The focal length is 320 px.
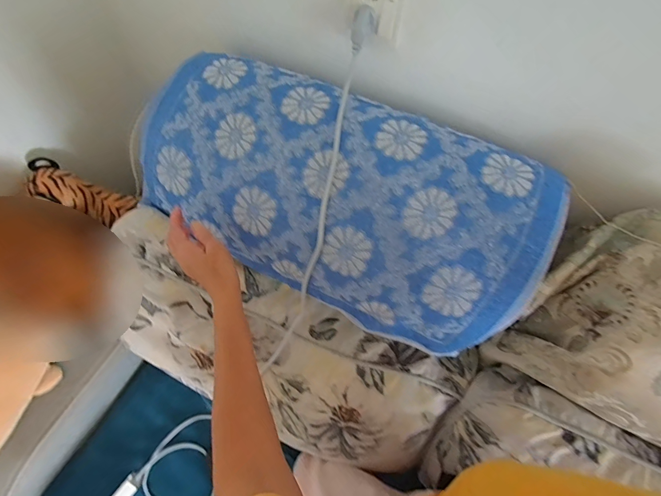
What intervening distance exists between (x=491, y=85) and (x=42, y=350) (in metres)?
1.017

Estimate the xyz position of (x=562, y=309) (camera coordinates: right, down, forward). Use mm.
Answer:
(380, 100, 517)

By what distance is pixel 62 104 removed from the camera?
711 millimetres

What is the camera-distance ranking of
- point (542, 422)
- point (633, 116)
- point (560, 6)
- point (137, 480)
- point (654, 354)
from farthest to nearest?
point (137, 480) → point (542, 422) → point (633, 116) → point (654, 354) → point (560, 6)

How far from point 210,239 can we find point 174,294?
0.239m

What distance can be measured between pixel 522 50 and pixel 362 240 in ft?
1.152

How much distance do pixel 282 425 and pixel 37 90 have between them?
875 mm

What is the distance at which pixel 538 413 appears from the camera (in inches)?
20.99

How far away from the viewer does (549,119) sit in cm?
52.0

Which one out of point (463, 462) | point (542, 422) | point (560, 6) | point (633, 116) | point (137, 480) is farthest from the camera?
point (137, 480)

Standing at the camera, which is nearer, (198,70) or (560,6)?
(560,6)

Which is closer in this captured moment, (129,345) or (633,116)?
(633,116)

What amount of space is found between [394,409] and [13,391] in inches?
29.83

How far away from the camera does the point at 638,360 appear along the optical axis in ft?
1.398

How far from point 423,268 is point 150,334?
1.899ft

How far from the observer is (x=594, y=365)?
0.456 meters

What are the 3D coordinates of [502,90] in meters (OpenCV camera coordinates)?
(0.283, -0.260, 0.519)

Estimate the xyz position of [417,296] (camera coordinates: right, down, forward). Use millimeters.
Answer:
(128, 71, 463)

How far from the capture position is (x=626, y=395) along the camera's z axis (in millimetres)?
449

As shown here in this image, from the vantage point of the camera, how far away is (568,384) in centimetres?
50.1

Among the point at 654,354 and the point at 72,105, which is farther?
the point at 72,105

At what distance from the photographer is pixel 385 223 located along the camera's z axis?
1.486ft

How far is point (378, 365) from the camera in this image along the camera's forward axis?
60.8 centimetres
